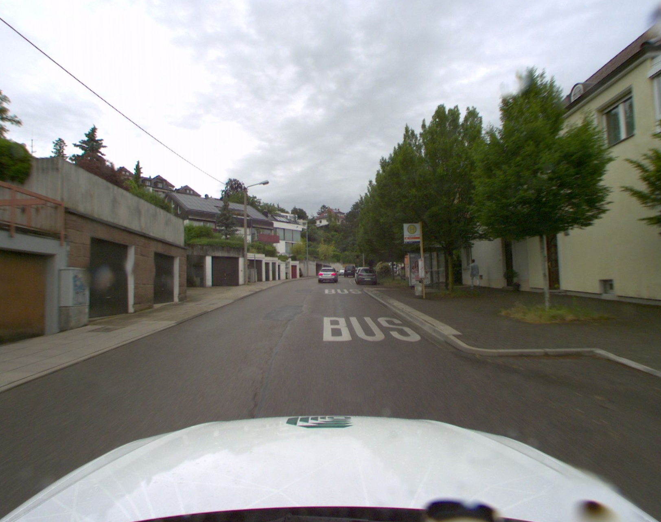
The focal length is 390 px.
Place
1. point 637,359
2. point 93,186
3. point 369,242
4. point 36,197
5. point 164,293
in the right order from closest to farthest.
point 637,359 → point 36,197 → point 93,186 → point 164,293 → point 369,242

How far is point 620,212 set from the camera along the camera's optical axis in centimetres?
1268

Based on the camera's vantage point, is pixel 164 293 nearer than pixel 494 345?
No

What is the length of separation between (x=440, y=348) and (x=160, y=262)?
42.0ft

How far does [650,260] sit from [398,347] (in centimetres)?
886

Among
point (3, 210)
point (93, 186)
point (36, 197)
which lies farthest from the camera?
point (93, 186)

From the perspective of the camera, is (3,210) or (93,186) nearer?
(3,210)

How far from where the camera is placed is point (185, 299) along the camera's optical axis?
18.0m

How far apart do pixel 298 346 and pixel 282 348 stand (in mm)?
310

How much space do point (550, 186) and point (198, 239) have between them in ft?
85.8

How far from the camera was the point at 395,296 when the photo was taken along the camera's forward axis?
18.2 metres

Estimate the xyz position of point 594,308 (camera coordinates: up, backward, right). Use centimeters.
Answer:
(-120, -1030, 664)

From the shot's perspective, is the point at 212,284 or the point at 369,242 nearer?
the point at 212,284

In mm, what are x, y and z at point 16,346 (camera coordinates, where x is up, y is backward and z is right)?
(-1625, -7249, -6015)

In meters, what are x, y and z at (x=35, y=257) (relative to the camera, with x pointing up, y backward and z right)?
(0.08, -9.17, -7.12)

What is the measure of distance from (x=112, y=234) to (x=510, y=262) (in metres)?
18.0

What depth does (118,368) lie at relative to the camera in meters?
6.06

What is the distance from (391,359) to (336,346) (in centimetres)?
139

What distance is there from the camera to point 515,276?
19535 mm

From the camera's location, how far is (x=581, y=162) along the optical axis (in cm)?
1014

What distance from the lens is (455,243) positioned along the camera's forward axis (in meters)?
17.5

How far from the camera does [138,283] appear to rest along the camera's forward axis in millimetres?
13862

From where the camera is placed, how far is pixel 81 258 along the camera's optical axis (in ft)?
34.6
